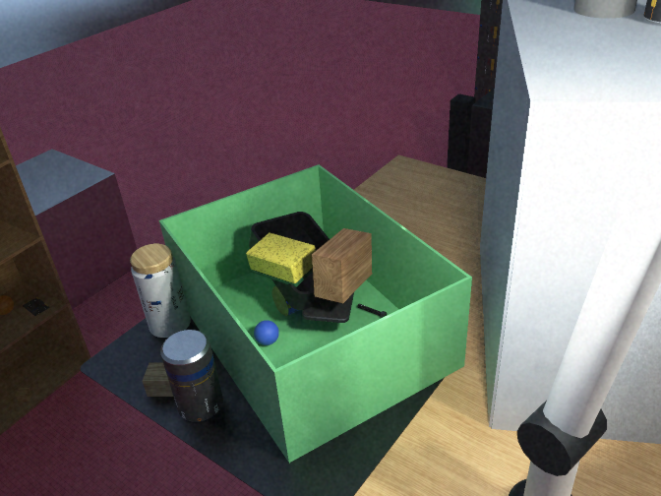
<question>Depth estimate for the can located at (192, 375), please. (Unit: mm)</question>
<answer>Close to 843 millimeters.</answer>
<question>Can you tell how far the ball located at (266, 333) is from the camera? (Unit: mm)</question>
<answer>Its depth is about 988 millimeters.</answer>
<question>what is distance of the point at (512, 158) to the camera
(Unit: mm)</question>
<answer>The camera is 718 millimeters from the point at (512, 158).</answer>
